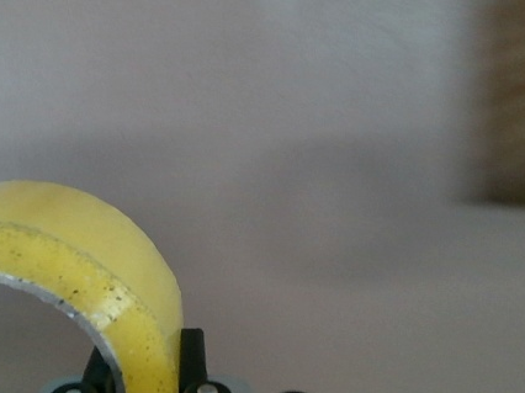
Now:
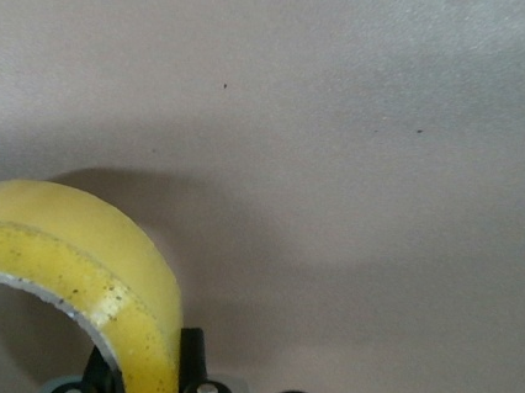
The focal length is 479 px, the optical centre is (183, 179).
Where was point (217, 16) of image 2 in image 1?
[182, 38]
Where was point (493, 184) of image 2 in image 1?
[316, 119]
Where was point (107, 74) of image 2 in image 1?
[129, 66]
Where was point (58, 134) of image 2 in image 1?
[105, 95]
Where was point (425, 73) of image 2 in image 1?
[281, 65]
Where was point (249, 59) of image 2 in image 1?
[198, 59]
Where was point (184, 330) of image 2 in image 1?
on the gripper
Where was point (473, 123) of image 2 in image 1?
[305, 90]
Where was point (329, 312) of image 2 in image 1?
[239, 185]
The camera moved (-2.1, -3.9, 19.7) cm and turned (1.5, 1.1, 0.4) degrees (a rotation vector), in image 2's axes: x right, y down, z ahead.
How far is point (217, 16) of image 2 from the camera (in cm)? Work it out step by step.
Same point in image 1: (182, 38)
Lens distortion: small
Without the rotation = (182, 38) rotated by (-1.5, -1.1, -0.4) degrees = (172, 52)
Shift in x = 172 - 217 = -45 px
Pixels from centre = 172 - 183 = -11 px
Depth = (focal length * move right - pixels from centre * move ahead) / shift = (479 * (-2.1) - (-11) * 19.7) / (-45) = (-1005.9 - (-216.7)) / (-45) = -789.2 / (-45) = 17.5 cm
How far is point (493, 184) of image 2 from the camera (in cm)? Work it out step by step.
Same point in image 1: (316, 119)
Lens distortion: small
Without the rotation = (316, 119) rotated by (-1.5, -1.1, -0.4) degrees = (305, 131)
Shift in x = 305 - 493 = -188 px
Pixels from centre = 305 - 183 = 122 px
Depth = (focal length * move right - pixels from centre * move ahead) / shift = (479 * (-2.1) - 122 * 19.7) / (-188) = (-1005.9 - 2403.4) / (-188) = -3409.3 / (-188) = 18.1 cm
